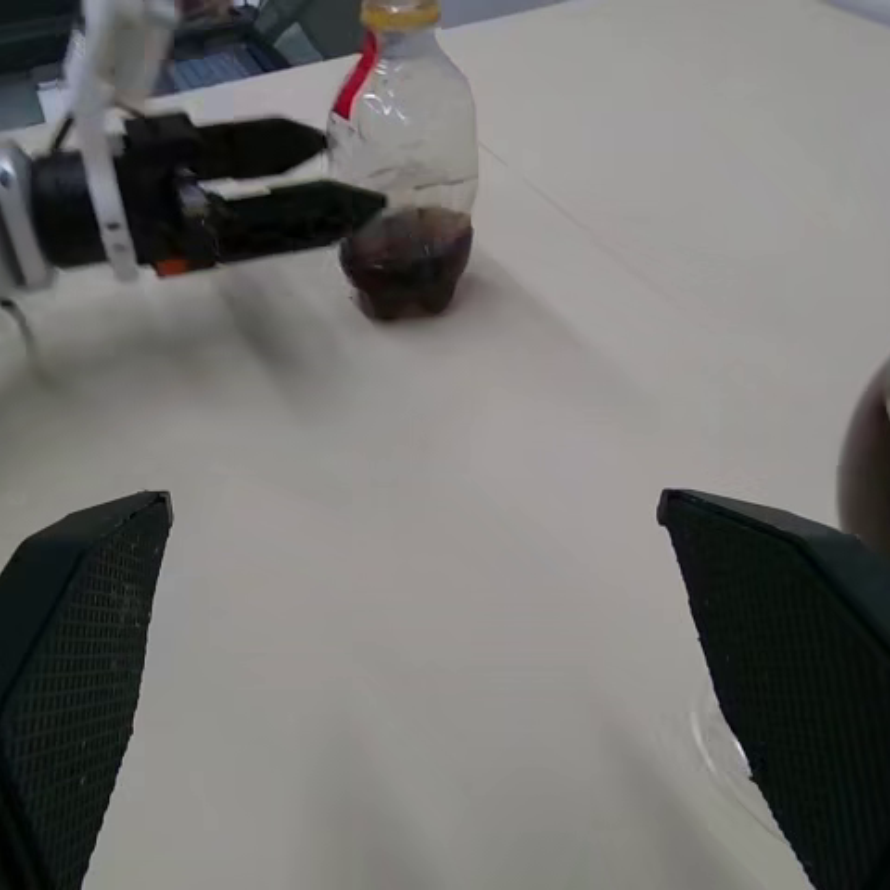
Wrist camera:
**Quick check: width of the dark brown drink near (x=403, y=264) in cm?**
6.2 cm

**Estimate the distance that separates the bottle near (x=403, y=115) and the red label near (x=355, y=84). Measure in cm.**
2.5 cm

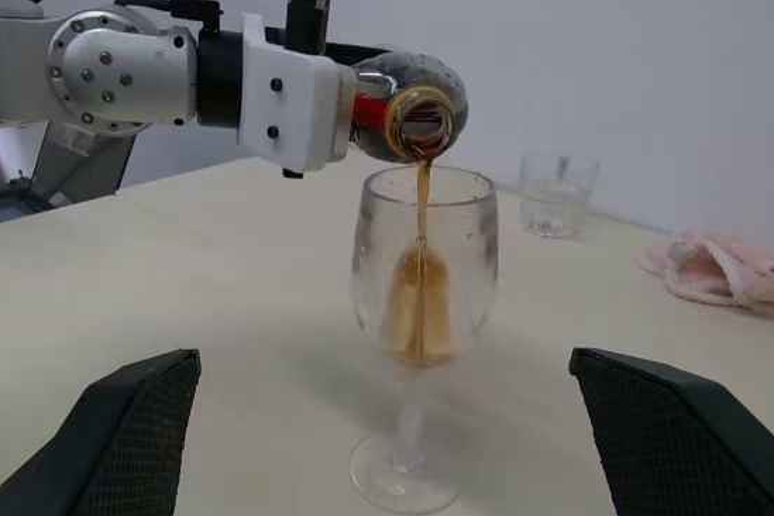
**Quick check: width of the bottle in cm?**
5.1 cm

